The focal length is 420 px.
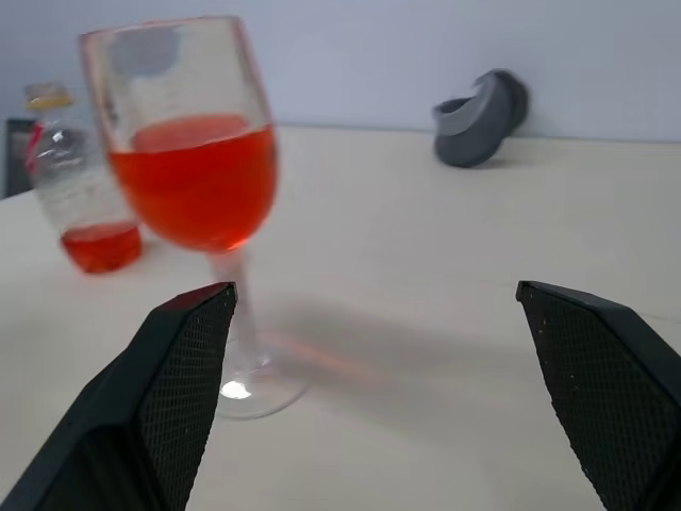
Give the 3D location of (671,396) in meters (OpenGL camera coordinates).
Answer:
(0.047, -0.020, -0.058)

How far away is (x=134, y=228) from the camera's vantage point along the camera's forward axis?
0.392 meters

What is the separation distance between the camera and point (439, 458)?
18.9cm

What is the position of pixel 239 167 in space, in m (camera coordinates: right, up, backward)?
(-0.037, 0.034, -0.165)

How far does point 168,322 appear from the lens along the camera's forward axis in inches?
2.85

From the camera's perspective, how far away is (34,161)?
1.098 ft

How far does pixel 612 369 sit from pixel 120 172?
0.172m

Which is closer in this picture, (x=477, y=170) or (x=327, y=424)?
(x=327, y=424)

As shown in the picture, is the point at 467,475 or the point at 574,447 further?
the point at 467,475

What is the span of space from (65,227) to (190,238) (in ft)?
0.820

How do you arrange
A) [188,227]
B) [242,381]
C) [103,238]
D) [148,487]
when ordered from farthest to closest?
[103,238], [242,381], [188,227], [148,487]

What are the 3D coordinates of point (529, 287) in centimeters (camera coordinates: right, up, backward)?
(4.6, -0.8, -9.9)

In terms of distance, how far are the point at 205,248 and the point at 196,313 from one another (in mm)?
113

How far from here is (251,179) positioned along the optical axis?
172 mm

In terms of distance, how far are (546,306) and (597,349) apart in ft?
0.062

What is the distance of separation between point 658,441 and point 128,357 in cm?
7.9

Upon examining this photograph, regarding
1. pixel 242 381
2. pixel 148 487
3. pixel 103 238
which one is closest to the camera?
pixel 148 487

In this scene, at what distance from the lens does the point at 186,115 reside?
164mm

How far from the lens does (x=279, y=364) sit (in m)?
0.252

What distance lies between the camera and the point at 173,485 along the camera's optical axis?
6.6cm

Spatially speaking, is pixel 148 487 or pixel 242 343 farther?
pixel 242 343

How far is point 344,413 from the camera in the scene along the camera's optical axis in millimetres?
220
